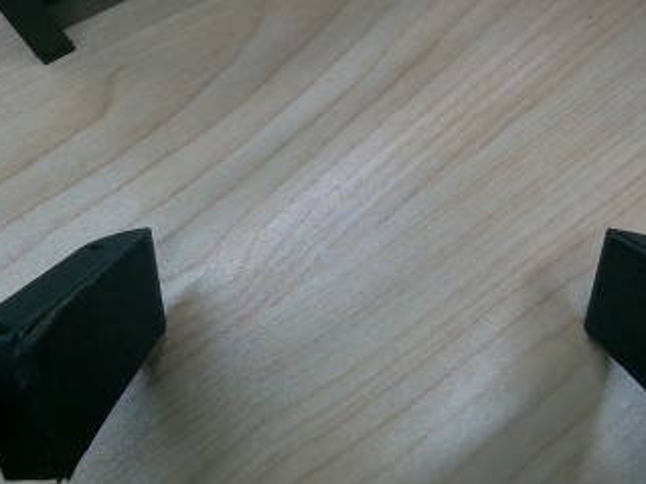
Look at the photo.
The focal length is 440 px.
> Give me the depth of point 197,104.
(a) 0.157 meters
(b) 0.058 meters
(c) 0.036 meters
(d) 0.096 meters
(a) 0.157 meters
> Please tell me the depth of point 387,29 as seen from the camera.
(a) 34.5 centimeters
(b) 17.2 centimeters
(b) 17.2 centimeters
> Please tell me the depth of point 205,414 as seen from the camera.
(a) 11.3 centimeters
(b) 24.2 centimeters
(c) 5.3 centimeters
(a) 11.3 centimeters
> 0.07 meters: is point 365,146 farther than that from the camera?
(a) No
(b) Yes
(b) Yes
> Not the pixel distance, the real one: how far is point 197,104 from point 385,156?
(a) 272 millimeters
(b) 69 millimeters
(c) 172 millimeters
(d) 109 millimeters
(b) 69 millimeters
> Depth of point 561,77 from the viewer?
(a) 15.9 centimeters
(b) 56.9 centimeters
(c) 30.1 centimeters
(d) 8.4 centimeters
(a) 15.9 centimeters
